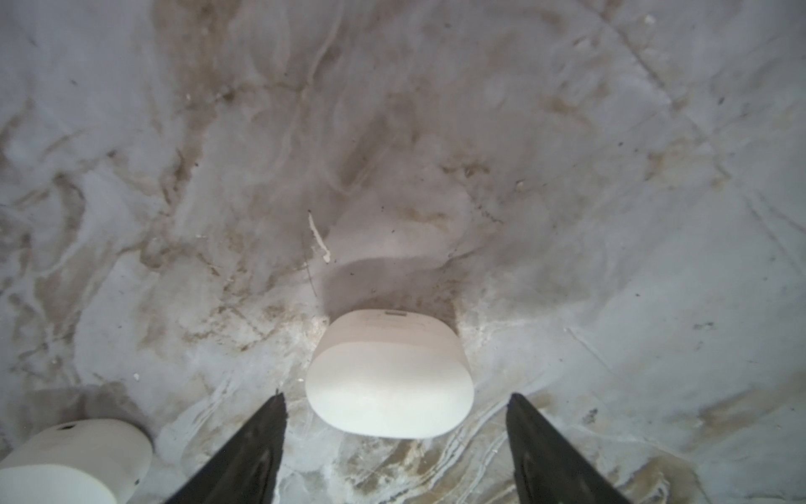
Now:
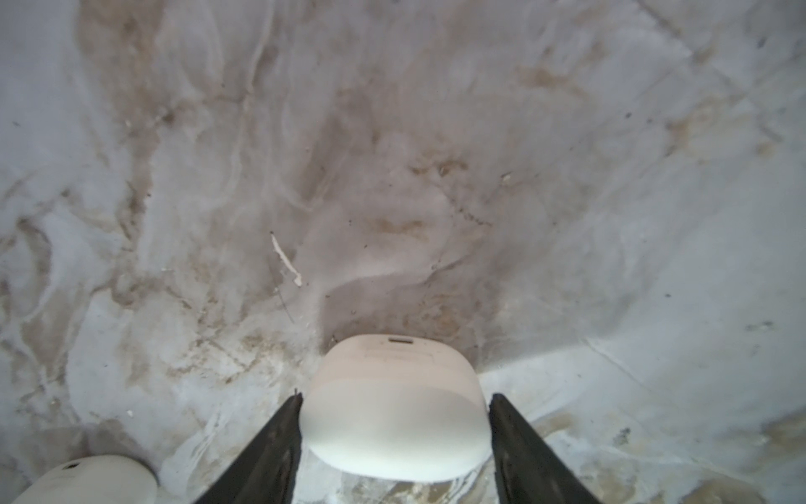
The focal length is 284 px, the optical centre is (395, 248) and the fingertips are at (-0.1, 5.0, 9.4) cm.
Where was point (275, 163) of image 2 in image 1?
[322, 148]
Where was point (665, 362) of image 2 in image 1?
[630, 352]
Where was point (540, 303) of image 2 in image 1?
[535, 294]
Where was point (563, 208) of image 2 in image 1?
[563, 215]
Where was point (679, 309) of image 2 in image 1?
[645, 307]
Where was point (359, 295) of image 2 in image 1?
[381, 275]
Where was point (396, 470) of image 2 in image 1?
[391, 428]
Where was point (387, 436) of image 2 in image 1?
[384, 396]
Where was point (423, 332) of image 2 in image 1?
[433, 313]
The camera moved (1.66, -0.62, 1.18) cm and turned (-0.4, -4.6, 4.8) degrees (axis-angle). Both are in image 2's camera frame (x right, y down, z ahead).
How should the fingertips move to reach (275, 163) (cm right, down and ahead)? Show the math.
Same point in image 1: (322, 148)
Lens distortion: small
With the camera's turn undone = (322, 148) rotated by (0.4, 4.6, -4.8) degrees = (338, 153)
Shift in x = 338 - 275 = 63 px
Pixels from centre = 338 - 395 = -57 px
Depth = (focal length * move right - pixels from centre * move ahead) / shift = (284 * 1.66 - (-57) * 1.18) / 63 = (471.44 - (-67.26)) / 63 = 538.7 / 63 = 8.6 cm
Right of the camera ≈ -3.6 cm
Down from the camera ≈ -2.4 cm
Offset = (right, down, depth) - fingertips = (-3.6, -2.4, 8.6) - (-0.1, 5.0, 9.4) = (-3.5, -7.4, -0.8) cm
Is that point where the fingertips would close? no
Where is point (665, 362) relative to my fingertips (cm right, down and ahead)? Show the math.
Same point in image 1: (630, 352)
Lens distortion: small
With the camera's turn undone = (630, 352) rotated by (0.4, 4.6, -4.8) degrees = (679, 335)
Shift in y = 335 - 362 = -27 px
Pixels from centre = 335 - 248 = 87 px
Depth = (focal length * move down - pixels from centre * move ahead) / shift = (284 * (-0.62) - 87 * 1.18) / (-27) = (-176.08 - 102.66) / (-27) = -278.74 / (-27) = 10.3 cm
Right of the camera ≈ 9.9 cm
Down from the camera ≈ 3.9 cm
Offset = (right, down, depth) - fingertips = (9.9, 3.9, 10.3) - (-0.1, 5.0, 9.4) = (10.0, -1.1, 0.9) cm
Is that point where the fingertips would close? no
